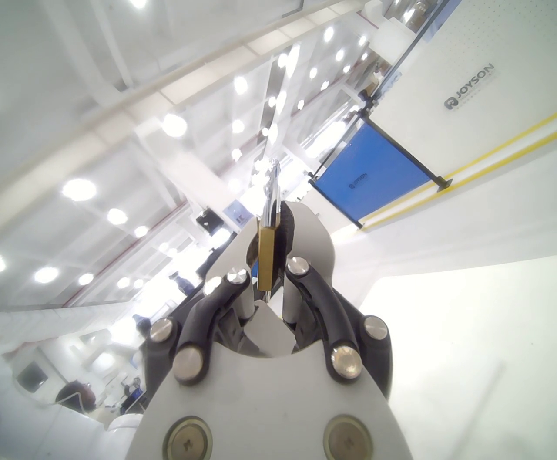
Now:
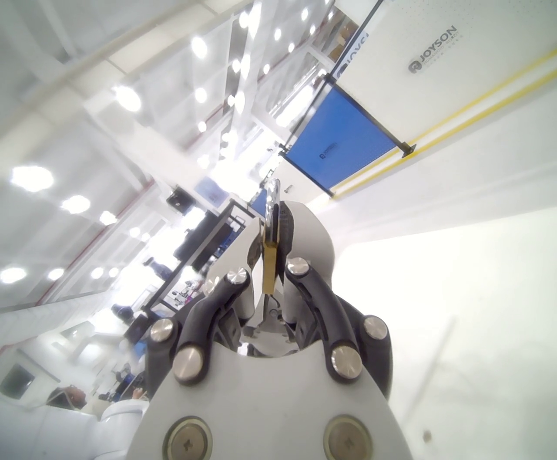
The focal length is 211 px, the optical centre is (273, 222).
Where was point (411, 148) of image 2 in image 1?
[447, 182]
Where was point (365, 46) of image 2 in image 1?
[398, 84]
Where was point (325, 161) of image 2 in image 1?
[355, 192]
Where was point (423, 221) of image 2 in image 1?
[461, 261]
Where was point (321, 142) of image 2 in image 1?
[350, 173]
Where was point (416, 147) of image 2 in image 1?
[452, 182]
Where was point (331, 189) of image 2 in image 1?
[360, 220]
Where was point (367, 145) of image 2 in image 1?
[399, 178]
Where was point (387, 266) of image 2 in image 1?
[423, 304]
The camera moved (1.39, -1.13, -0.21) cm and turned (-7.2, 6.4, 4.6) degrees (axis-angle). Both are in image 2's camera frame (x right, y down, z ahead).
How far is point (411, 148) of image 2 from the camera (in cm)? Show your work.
In image 1: (447, 182)
Lens distortion: too large to triangulate
Estimated depth ≈ 208.3 cm
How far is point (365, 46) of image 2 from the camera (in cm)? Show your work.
In image 1: (398, 84)
Lens distortion: too large to triangulate
Estimated depth ≈ 165.3 cm
